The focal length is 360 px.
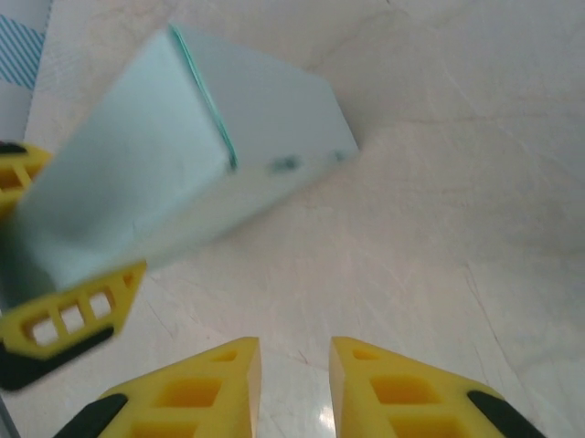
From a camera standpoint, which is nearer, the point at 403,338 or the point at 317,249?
the point at 403,338

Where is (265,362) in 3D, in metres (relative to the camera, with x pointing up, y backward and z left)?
(-0.080, -0.200, 0.013)

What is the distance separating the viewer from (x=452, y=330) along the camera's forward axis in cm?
14.4

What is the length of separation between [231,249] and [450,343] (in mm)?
133

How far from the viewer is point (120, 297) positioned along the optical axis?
14.6cm

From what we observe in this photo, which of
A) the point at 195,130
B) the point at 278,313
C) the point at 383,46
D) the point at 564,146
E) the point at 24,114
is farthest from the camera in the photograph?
the point at 24,114

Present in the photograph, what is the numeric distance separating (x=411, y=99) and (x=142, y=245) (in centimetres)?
13.2

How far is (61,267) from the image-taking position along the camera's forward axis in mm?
126

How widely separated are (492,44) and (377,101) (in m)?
0.05

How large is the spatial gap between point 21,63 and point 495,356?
2.246ft

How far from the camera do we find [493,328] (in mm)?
135

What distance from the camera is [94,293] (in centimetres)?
13.9

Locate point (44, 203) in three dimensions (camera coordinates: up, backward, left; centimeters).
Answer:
(0.6, -12.3, 8.4)

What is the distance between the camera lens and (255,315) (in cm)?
20.8

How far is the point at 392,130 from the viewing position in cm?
16.9

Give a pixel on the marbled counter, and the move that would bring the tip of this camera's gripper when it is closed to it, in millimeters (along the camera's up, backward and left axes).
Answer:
(439, 182), offset (51, -61, -63)

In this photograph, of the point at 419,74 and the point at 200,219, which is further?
the point at 419,74

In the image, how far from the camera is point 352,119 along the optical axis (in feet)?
0.60
